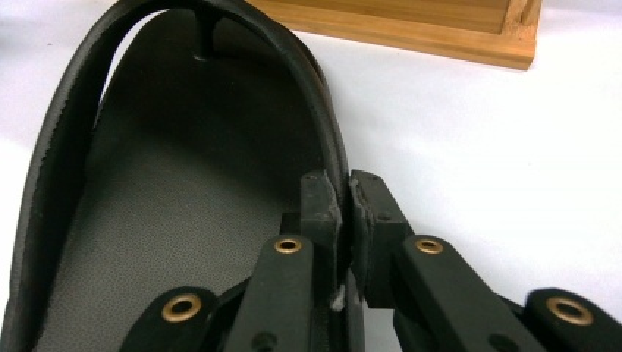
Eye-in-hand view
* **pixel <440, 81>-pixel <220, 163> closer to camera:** pixel <220, 163>
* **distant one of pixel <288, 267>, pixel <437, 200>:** pixel <437, 200>
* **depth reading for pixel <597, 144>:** 0.157 m
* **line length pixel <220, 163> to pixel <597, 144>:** 0.186 m
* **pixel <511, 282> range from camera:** 0.122 m
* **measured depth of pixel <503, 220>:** 0.138 m
